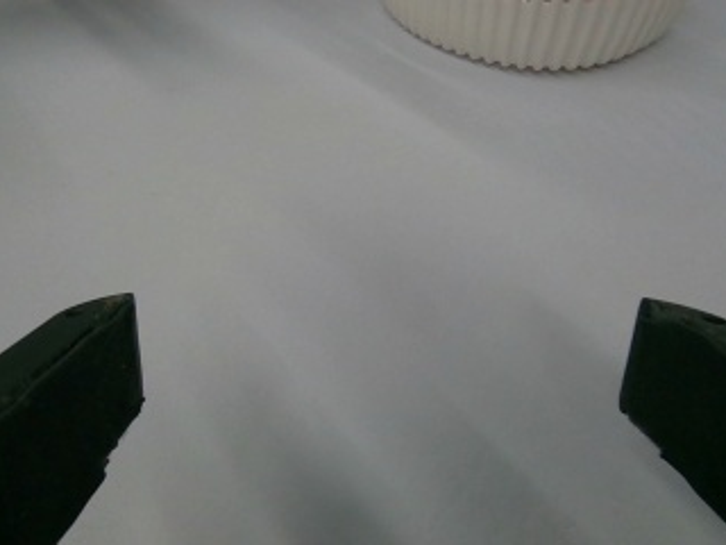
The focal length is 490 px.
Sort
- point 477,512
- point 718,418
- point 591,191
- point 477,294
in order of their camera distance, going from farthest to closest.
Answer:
point 591,191
point 477,294
point 477,512
point 718,418

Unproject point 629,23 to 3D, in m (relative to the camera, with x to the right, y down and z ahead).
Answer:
(0.107, -0.100, 0.205)

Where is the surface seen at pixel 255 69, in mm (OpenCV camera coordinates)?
(-54, -101, 242)

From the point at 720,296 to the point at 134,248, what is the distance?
189 millimetres

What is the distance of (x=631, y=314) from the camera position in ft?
0.487

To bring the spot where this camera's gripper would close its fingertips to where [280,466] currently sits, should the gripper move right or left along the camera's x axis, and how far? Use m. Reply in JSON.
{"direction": "left", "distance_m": 0.023}

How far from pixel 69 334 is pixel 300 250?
0.103 meters

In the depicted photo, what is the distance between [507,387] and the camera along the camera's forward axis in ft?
0.448

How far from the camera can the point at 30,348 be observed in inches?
2.62

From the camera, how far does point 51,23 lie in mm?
288

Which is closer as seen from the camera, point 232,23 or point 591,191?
point 591,191

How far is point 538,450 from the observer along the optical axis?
126mm

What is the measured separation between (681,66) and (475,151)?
107 millimetres

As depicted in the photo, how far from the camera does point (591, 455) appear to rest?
12.5 cm

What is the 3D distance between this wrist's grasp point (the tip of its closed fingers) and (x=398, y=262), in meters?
0.053

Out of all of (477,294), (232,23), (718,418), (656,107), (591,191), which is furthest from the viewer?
(232,23)

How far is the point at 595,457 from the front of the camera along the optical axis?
12.4cm

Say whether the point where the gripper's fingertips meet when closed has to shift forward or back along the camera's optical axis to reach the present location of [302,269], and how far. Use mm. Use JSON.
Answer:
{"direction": "forward", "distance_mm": 51}

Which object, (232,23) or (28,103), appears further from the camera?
(232,23)

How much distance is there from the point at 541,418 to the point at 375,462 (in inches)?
1.75

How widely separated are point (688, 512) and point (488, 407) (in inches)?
1.88

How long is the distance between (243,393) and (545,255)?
0.341 feet

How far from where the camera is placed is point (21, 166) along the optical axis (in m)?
0.206

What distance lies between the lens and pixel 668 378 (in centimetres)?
8.3

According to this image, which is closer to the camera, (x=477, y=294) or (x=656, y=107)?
(x=477, y=294)

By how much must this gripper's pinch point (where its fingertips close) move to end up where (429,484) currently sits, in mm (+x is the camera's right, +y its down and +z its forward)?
(15, 45, 9)

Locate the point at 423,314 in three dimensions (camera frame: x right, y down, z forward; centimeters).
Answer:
(1.8, 1.3, 15.2)
